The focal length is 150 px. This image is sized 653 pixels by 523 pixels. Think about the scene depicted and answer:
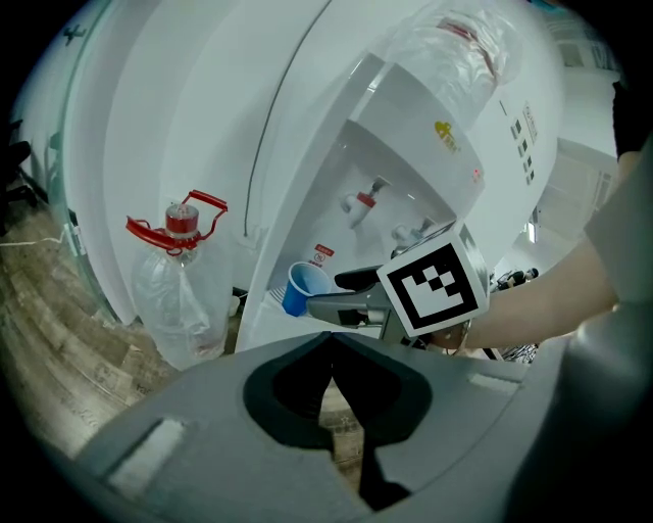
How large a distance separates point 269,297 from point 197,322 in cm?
14.4

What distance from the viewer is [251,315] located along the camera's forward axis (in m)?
0.30

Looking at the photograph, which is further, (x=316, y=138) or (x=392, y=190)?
(x=392, y=190)

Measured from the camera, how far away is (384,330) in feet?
0.44

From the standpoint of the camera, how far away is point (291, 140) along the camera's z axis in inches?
13.30

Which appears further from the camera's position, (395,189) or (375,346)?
(395,189)

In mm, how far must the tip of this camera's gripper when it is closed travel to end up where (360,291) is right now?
66

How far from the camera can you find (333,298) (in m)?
0.17

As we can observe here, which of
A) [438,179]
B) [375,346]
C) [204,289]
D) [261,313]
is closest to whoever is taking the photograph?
[375,346]

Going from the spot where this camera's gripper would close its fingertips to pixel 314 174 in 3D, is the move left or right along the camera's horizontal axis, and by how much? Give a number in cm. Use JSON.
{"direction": "left", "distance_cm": 2.3}

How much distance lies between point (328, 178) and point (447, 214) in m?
0.21

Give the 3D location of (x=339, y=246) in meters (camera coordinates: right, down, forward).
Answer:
(0.020, -0.023, 0.266)

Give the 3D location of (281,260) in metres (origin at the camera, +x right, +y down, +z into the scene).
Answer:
(-0.081, 0.002, 0.261)

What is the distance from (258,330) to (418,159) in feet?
1.48

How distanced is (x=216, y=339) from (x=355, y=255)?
0.36 m

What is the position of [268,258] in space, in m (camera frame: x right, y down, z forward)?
(-0.090, -0.002, 0.227)

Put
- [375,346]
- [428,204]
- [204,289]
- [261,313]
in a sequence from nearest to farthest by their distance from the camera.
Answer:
[375,346], [428,204], [204,289], [261,313]

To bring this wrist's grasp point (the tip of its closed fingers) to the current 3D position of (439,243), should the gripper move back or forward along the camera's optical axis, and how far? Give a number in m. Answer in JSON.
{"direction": "back", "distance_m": 0.021}

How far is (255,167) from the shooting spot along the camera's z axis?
14.28 inches

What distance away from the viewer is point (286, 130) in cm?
32.0

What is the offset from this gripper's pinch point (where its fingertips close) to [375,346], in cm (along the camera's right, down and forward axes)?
(2.0, -0.3, -2.9)

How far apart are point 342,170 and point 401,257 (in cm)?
15.4

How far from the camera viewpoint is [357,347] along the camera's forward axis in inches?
3.13

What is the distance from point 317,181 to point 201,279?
0.882 feet

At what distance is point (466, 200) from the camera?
20.3 centimetres

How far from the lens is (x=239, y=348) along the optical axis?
0.40 meters

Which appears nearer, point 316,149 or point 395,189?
point 316,149
